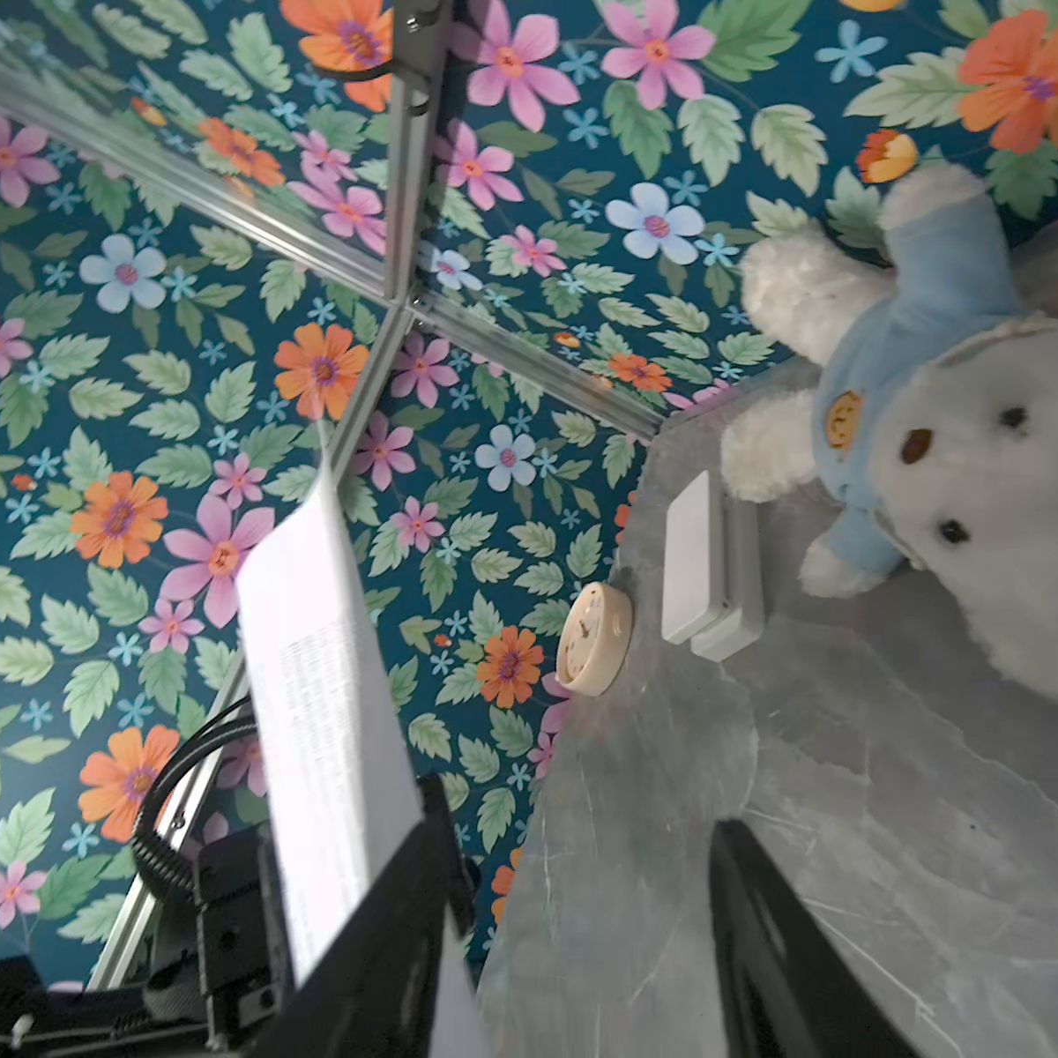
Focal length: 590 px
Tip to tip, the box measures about 15 cm.
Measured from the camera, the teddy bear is 21 cm away.
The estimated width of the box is 8 cm.
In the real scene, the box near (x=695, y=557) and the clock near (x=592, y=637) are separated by 23 cm, point to point.
